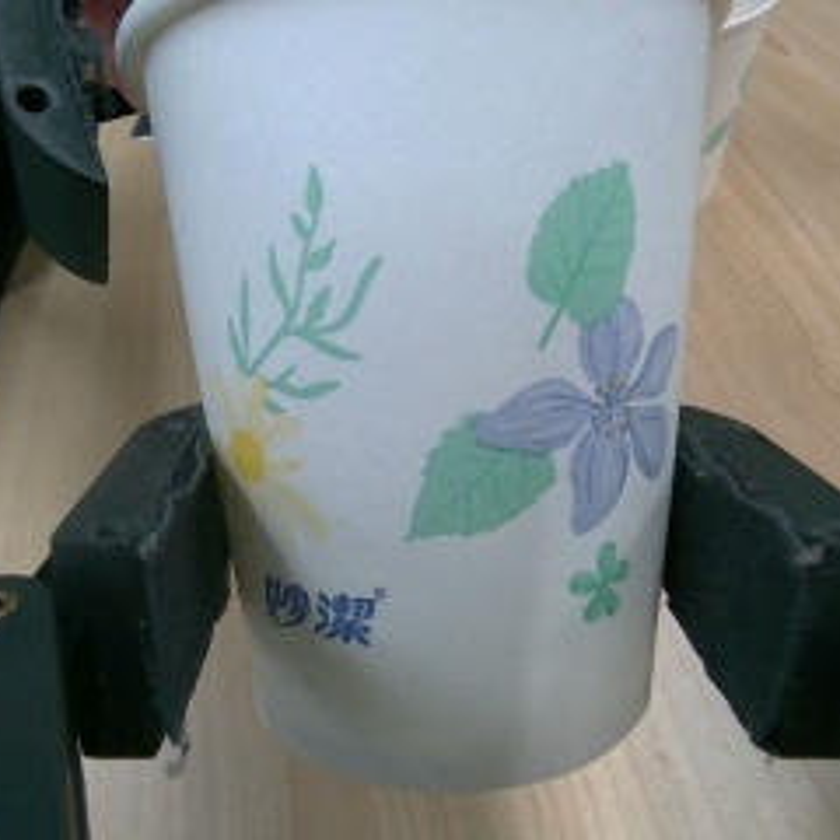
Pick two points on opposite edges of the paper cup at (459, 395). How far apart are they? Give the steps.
True span ≈ 5.1 cm
Edges: (204, 395), (677, 395)
Span in pixels = 677 − 204 = 473 px
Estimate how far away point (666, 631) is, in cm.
20.2
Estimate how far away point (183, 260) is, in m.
0.082
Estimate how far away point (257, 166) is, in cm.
6.9
